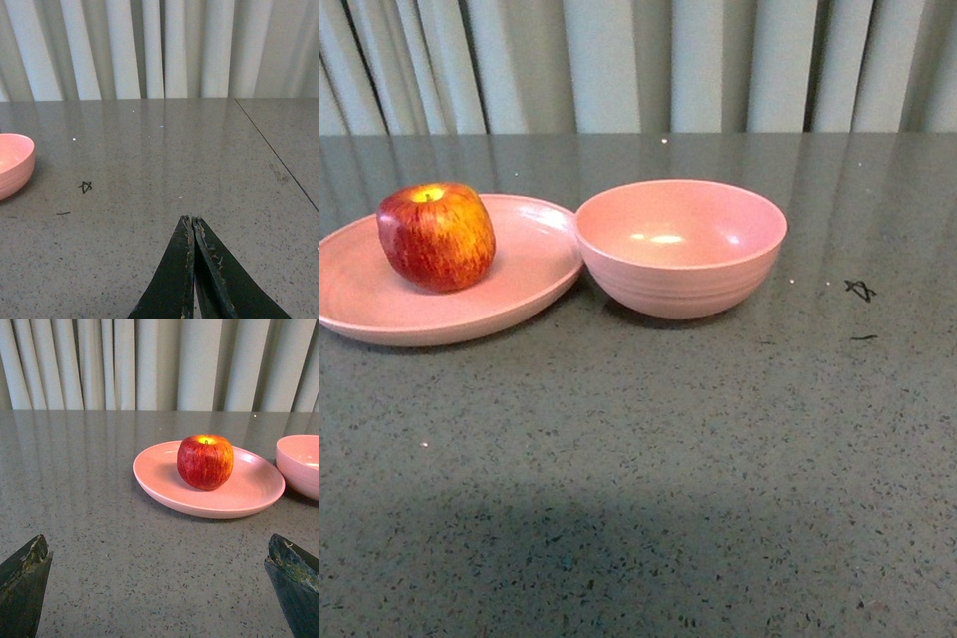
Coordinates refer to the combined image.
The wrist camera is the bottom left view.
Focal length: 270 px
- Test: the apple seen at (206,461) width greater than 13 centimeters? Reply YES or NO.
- NO
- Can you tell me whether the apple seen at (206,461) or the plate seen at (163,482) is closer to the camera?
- the apple
